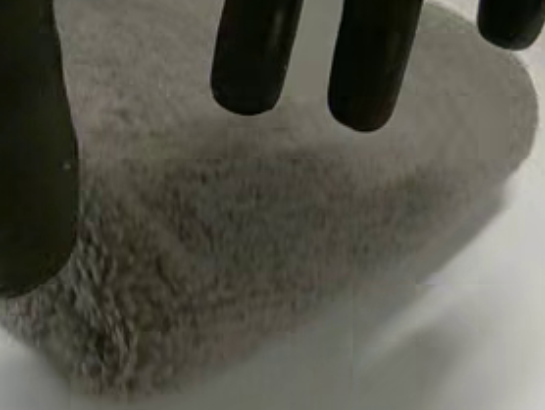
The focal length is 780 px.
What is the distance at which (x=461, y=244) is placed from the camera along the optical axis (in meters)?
0.308

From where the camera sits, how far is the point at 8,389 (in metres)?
0.193

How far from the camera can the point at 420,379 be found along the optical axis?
0.820 ft

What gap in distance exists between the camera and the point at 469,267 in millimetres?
300

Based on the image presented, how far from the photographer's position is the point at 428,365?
0.256 m

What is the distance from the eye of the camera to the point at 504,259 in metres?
0.312

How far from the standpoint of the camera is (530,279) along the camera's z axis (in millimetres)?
310

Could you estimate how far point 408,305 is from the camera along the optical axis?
27.1cm
